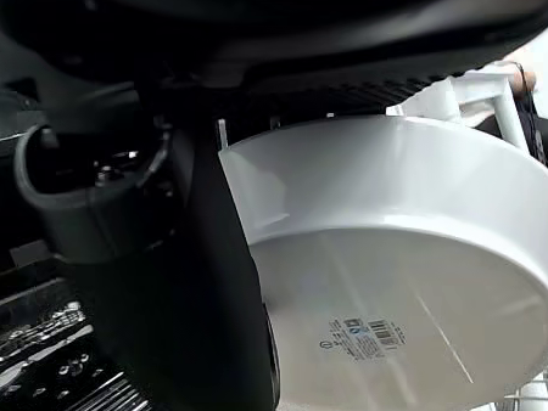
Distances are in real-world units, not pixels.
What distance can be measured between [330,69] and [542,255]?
0.09m

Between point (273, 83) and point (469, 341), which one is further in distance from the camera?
point (469, 341)

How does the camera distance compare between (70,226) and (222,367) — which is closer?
(70,226)

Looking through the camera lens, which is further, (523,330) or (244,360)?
(523,330)

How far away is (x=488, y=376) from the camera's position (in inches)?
5.42

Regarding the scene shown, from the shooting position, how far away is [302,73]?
2.54 inches

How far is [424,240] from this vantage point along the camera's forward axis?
104 mm

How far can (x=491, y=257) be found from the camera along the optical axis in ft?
0.35

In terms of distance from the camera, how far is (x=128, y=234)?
0.199 ft

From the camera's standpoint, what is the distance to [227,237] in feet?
0.24

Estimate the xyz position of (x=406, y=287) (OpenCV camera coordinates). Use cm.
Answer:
(4.0, 2.5, 11.5)

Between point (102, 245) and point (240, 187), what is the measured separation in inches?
2.19

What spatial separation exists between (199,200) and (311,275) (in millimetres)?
58

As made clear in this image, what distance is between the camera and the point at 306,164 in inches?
4.30

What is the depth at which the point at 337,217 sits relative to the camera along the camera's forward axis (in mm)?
104

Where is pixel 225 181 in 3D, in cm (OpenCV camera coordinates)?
(-1.0, -0.5, 7.3)

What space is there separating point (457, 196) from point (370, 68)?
0.06 meters
